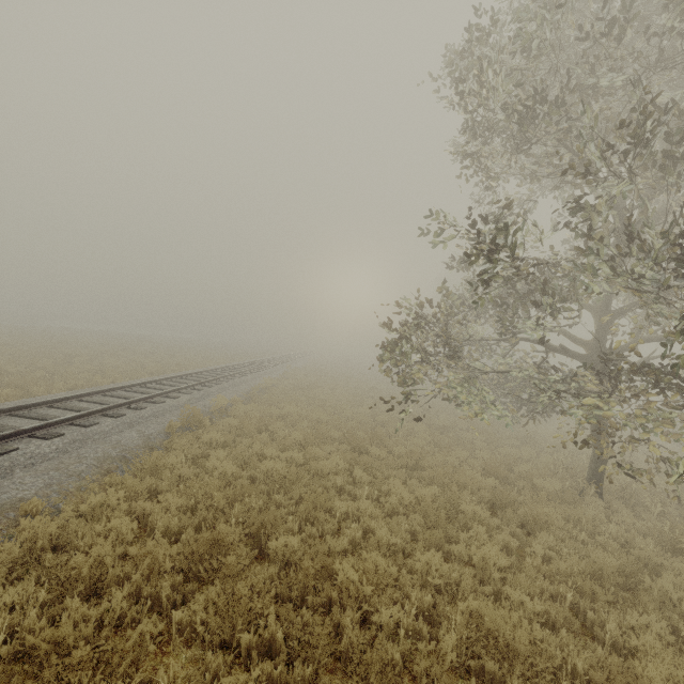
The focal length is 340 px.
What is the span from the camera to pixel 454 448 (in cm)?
1341

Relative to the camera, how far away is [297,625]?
4.07m

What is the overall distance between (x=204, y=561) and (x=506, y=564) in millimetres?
4874

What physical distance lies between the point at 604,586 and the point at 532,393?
18.8 feet

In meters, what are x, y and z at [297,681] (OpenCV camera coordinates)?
(-0.47, 3.57, 3.60)

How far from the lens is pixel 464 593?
17.0ft

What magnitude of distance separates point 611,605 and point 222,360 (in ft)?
92.1

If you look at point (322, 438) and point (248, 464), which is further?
point (322, 438)

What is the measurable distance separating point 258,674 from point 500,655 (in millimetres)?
2770

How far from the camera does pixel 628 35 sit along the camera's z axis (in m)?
7.50

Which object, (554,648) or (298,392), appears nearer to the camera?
(554,648)

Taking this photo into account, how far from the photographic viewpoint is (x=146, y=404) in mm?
11562

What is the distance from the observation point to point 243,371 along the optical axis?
22.4 meters

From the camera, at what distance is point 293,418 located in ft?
44.7

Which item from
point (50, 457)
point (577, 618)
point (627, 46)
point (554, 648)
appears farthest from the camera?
point (627, 46)

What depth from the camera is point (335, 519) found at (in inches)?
266

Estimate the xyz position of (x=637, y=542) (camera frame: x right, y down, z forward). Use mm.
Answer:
(6457, 4379, 7473)

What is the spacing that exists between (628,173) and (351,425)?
11056 mm

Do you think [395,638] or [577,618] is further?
[577,618]

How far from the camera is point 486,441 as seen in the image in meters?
14.7

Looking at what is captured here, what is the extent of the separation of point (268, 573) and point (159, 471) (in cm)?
398

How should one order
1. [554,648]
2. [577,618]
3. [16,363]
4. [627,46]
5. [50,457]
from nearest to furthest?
[554,648]
[577,618]
[50,457]
[627,46]
[16,363]

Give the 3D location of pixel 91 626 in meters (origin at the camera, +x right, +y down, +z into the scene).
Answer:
(-2.58, 2.94, 3.53)
